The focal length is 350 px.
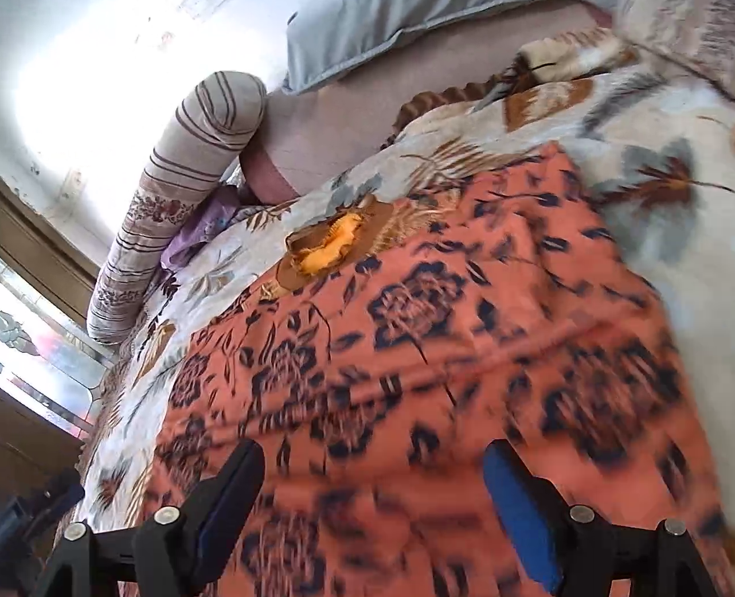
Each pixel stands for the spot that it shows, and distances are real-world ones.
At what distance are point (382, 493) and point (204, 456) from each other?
191 mm

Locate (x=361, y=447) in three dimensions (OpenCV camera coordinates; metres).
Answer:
(-0.004, 0.092, 0.205)

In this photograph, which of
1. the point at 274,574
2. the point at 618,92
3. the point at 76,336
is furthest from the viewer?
the point at 76,336

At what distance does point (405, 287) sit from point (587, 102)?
34.2cm

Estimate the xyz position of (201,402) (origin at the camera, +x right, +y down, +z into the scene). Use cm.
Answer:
(-17.8, 10.6, 33.4)

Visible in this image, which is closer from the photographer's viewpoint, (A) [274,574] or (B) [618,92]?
(A) [274,574]

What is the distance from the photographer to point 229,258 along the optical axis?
1.994ft

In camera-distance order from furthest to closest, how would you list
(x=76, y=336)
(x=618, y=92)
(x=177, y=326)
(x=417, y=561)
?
(x=76, y=336)
(x=177, y=326)
(x=618, y=92)
(x=417, y=561)

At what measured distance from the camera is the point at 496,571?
0.11m

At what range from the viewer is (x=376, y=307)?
272 millimetres

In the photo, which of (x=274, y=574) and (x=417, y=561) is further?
(x=274, y=574)

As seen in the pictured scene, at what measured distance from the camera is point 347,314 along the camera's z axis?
0.28 meters

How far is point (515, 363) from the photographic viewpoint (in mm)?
184

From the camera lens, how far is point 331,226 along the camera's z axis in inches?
16.16

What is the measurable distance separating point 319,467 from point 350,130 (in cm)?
51.8

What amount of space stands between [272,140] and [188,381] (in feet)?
1.47

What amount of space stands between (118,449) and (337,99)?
27.00 inches

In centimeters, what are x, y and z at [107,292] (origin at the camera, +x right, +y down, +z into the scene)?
(-59.6, -3.7, 65.2)

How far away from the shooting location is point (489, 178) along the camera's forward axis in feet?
0.99

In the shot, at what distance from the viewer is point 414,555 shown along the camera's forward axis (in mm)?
133

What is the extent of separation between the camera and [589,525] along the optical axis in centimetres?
5.7

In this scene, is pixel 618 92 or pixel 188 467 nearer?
pixel 188 467

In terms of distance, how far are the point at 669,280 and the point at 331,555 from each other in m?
0.26
